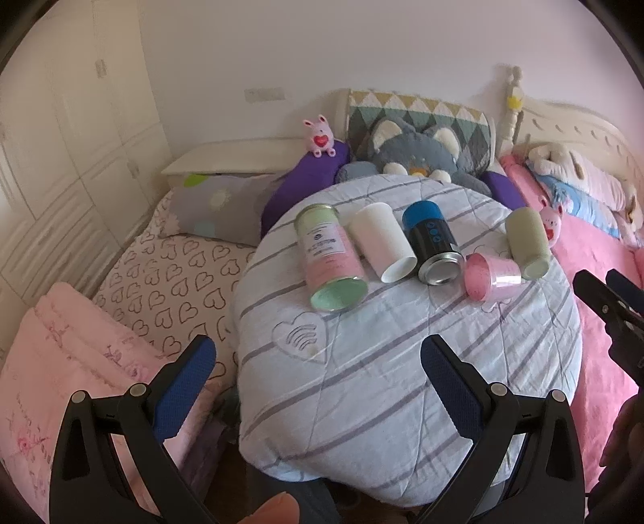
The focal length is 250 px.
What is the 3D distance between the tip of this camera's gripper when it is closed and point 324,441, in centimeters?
14.7

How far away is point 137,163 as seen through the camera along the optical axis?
131.2cm

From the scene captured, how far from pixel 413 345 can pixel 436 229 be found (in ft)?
0.480

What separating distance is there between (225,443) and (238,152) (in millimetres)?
1382

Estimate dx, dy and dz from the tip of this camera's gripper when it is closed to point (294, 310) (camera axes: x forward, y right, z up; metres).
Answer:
(0.160, -0.025, -0.018)

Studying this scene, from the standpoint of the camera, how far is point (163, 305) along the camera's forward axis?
0.821 meters

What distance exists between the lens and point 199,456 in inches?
18.15

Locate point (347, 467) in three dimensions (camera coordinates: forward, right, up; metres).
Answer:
(0.176, 0.029, -0.190)

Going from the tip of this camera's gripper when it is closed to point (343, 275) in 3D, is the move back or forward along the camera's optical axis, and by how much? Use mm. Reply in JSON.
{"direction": "forward", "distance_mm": 118}

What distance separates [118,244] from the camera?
1331 mm

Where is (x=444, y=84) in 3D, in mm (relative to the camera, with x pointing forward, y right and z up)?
(819, 602, 849)

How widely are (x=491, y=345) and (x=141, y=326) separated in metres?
1.036

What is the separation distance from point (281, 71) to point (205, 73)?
521 mm

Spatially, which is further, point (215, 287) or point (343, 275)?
point (215, 287)

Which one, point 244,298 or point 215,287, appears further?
point 215,287

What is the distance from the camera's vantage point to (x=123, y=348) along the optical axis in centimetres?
50.9

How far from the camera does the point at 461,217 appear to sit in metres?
0.393

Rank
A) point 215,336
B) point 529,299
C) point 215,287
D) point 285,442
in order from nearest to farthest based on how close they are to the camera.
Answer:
point 285,442, point 529,299, point 215,336, point 215,287

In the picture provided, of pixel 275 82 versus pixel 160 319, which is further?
pixel 275 82

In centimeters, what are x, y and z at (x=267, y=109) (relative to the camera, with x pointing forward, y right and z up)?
(119.1, -27.9, 88.9)

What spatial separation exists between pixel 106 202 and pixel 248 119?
3.536 feet

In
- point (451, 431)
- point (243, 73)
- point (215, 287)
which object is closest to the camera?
point (451, 431)

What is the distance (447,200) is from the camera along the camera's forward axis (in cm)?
42.8

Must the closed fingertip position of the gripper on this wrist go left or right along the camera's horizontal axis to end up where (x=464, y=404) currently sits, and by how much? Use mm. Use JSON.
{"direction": "right", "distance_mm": 52}

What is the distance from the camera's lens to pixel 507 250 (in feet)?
1.087

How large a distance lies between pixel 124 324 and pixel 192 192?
67.9cm

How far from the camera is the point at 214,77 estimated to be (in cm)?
108.1
